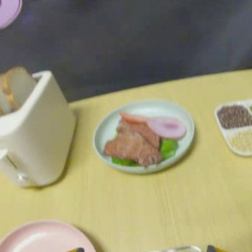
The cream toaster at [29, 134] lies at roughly 0.40 m from the camera.
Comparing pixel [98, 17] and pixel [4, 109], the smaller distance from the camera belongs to pixel [4, 109].
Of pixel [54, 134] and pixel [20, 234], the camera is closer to pixel [20, 234].
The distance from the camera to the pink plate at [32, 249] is 0.35 m.
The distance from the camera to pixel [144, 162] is 0.42 m.
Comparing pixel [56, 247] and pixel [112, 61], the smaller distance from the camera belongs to pixel [56, 247].
